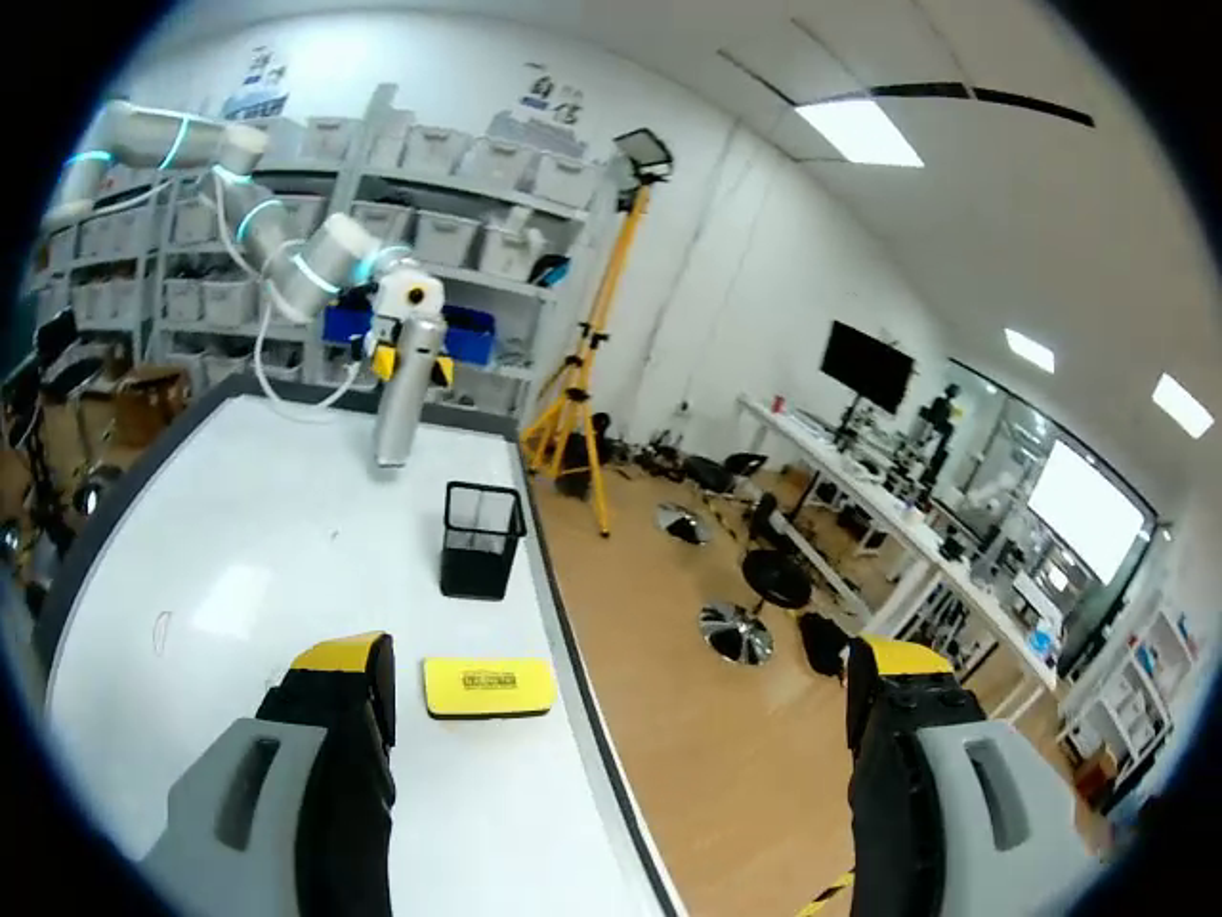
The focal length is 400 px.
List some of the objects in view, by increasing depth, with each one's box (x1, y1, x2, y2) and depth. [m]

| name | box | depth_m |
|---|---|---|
| yellow whiteboard eraser | [424, 659, 556, 718] | 0.268 |
| black mesh pen holder | [439, 481, 525, 602] | 0.411 |
| white workbench | [737, 395, 1058, 722] | 1.267 |
| white storage bin | [353, 203, 411, 243] | 1.292 |
| white shelf | [359, 166, 588, 222] | 1.324 |
| white storage bin | [460, 138, 537, 189] | 1.368 |
| white storage bin | [412, 210, 479, 267] | 1.450 |
| white storage bin | [535, 153, 601, 208] | 1.494 |
| black round stool | [699, 548, 811, 665] | 1.590 |
| blue plastic bin | [443, 306, 496, 365] | 1.700 |
| yellow tripod | [521, 183, 649, 537] | 1.977 |
| black monitor | [821, 321, 913, 415] | 1.997 |

